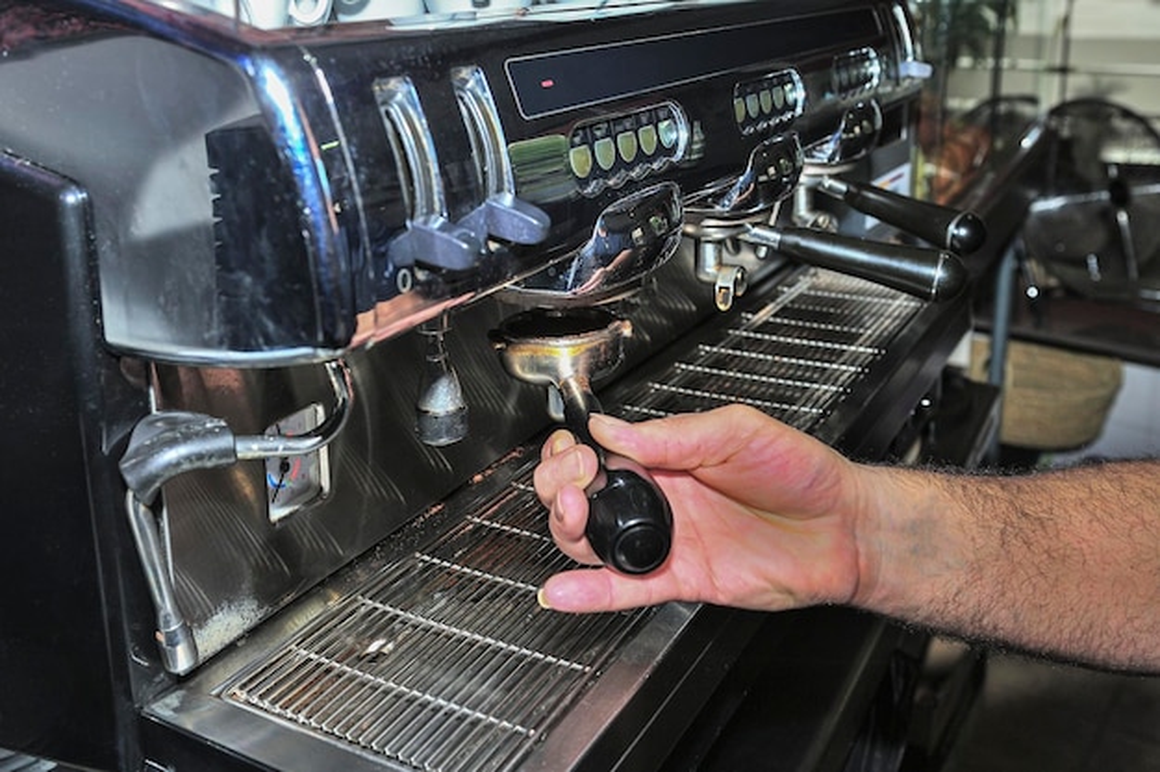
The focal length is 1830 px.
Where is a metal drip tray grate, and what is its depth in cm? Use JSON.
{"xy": [786, 352], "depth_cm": 112.6}
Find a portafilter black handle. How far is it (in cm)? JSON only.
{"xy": [868, 260], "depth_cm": 90.7}
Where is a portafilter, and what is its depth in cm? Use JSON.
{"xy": [573, 374], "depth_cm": 80.9}
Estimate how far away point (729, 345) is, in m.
1.136
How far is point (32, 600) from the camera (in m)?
0.752
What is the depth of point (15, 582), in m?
0.751
